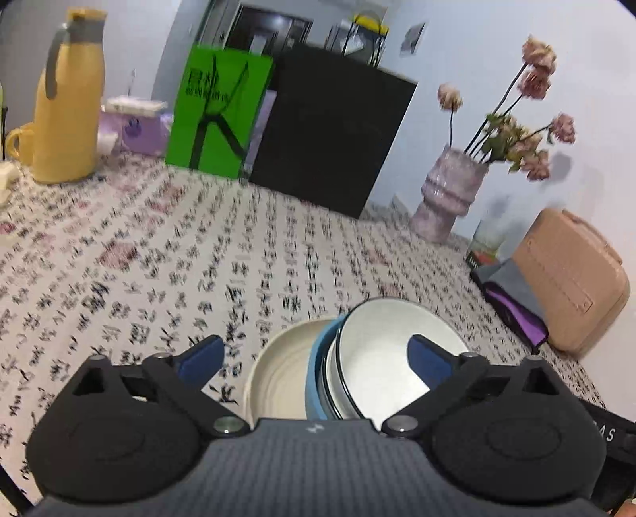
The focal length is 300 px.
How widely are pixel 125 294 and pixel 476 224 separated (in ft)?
3.78

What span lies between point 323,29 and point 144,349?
5279 mm

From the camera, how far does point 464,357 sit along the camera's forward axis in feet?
0.32

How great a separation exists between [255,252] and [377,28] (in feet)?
11.29

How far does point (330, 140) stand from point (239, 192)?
217 mm

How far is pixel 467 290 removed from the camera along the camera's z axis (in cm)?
58.3

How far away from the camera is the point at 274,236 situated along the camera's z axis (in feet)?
1.60

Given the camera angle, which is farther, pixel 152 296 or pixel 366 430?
pixel 152 296

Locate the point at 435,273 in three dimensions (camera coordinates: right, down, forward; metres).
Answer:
(0.250, 0.019, 0.591)

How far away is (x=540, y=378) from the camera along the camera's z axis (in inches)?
2.99

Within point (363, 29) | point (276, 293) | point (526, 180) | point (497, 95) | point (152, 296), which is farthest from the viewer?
point (363, 29)

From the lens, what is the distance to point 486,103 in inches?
42.29

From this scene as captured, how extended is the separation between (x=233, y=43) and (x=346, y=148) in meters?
4.83

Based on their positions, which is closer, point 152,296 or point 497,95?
point 152,296

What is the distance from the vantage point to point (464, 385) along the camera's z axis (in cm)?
7.6

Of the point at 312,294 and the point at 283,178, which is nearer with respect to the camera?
the point at 312,294

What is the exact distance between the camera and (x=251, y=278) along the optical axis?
1.243 ft

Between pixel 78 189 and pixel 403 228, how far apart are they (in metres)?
0.74

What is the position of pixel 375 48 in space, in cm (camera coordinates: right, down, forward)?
(64.3, -235.5, 255.8)

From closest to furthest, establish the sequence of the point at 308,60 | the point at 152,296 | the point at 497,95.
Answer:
the point at 152,296
the point at 308,60
the point at 497,95

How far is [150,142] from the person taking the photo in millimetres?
575

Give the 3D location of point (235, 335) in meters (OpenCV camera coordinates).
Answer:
(-0.083, 0.073, 0.294)

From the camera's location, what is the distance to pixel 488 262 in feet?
2.25
